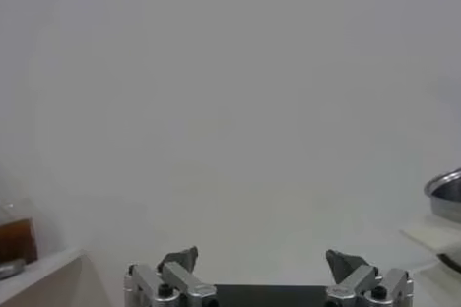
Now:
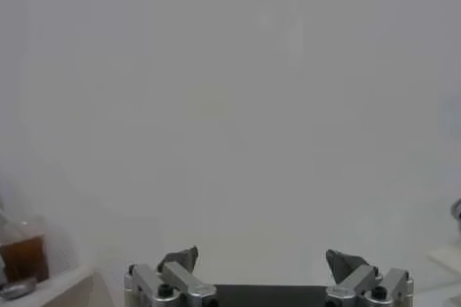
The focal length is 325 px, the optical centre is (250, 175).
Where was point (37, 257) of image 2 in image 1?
[25, 239]
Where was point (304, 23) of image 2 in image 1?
[289, 6]
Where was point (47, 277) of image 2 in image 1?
[36, 259]
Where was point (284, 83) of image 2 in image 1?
[269, 66]
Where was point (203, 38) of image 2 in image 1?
[188, 21]
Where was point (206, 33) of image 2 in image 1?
[191, 16]
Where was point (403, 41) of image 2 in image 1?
[386, 26]
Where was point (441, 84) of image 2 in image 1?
[423, 68]
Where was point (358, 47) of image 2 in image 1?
[342, 31]
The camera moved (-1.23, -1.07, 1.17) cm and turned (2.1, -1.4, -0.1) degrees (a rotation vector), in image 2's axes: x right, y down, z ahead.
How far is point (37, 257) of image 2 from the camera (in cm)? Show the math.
In image 1: (25, 239)
Lens distortion: small
Corrected for the turn = (25, 239) rotated by (-2.1, 1.4, 0.1) degrees = (35, 250)
Shift in y = 250 − 257 = -7 px, too small to triangulate
Depth by eye ≈ 60.2 cm
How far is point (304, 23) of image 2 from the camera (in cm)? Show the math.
In image 1: (289, 6)
Lens distortion: small
Corrected for the turn = (289, 6) rotated by (-2.1, 1.4, 0.1) degrees = (297, 20)
Shift in x = 297 − 304 = -7 px, too small to triangulate
Depth by eye ≈ 61.3 cm
